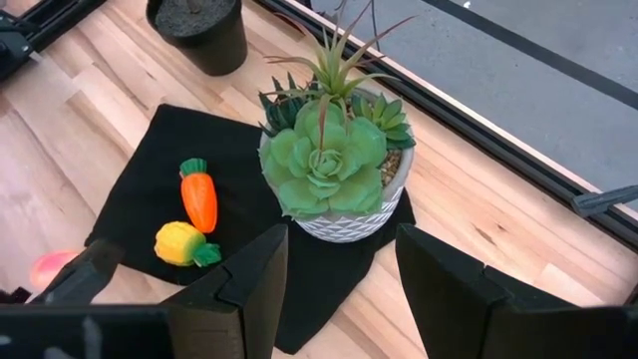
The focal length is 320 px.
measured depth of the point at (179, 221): 14.8 inches
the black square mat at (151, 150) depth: 17.7 inches
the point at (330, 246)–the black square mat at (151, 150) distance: 11.2 inches
